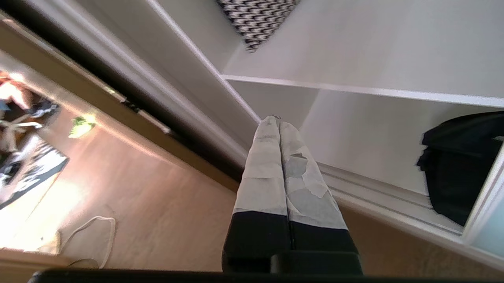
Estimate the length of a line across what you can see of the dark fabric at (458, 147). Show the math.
Physical span ≈ 25.7 cm
Opposite edges: (432, 205), (474, 114)
Span in pixels = √((474 − 432)² + (205 − 114)²) = 100 px
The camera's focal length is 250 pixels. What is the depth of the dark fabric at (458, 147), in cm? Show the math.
Depth = focal length × physical span / span in pixels = 250 × 25.7 / 100 = 64.2 cm
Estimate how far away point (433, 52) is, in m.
0.39
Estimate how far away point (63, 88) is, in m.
0.55
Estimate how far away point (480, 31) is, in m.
0.37
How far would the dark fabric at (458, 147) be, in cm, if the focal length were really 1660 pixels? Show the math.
Depth = focal length × physical span / span in pixels = 1660 × 25.7 / 100 = 426.6 cm
